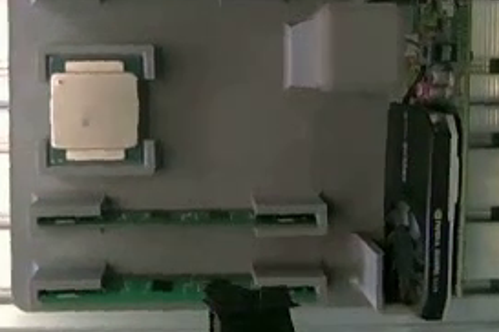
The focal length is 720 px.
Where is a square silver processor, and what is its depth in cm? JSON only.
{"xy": [94, 93], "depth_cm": 35.5}
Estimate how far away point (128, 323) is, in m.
0.38
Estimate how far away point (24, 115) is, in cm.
36.8
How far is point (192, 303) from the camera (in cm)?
36.2
